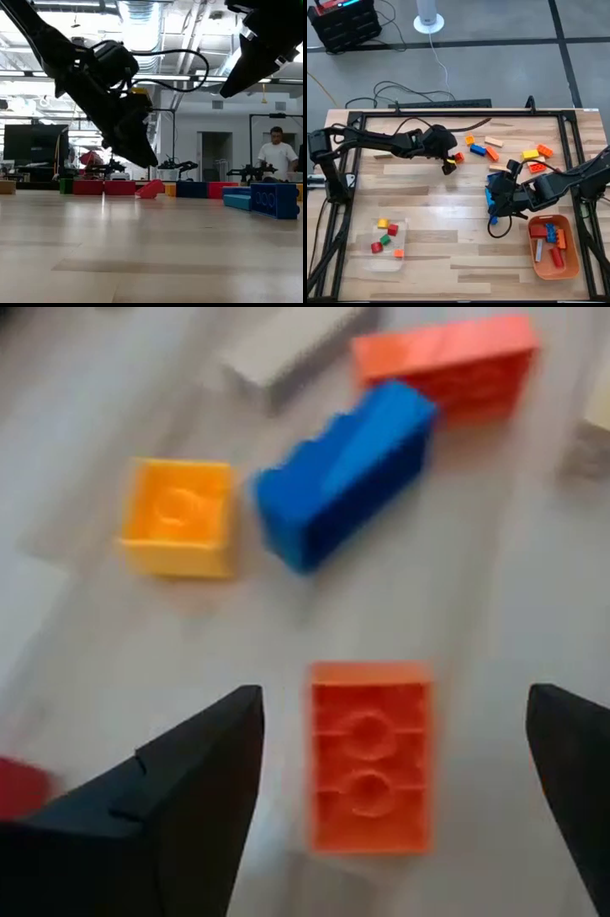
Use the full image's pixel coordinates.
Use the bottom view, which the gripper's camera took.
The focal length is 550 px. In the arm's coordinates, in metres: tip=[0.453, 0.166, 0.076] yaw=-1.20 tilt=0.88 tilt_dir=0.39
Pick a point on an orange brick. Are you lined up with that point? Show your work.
Orange brick: at (372, 755)
Where the gripper would land if lowered vertically: (388, 759)
Offset right in the image ≈ -0.004 m
Offset up in the image ≈ 0.001 m
Image right, in the arm's axes = (cos(yaw), sin(yaw)) = (cos(-1.20), sin(-1.20)) = (0.362, -0.932)
Image up, in the arm's axes = (-sin(yaw), cos(yaw)) = (0.932, 0.362)
Move = offset right × image right + offset up × image up = -0.004 × (0.362, -0.932) + 0.001 × (0.932, 0.362) = (-0.001, 0.004) m
Target = tip + move = (0.453, 0.166) + (-0.001, 0.004) = (0.452, 0.170) m
Length of the move = √((-0.001)² + 0.004²) = 0.004 m
Lined up (within 0.02 m)? 0.004 < 0.02, so yes
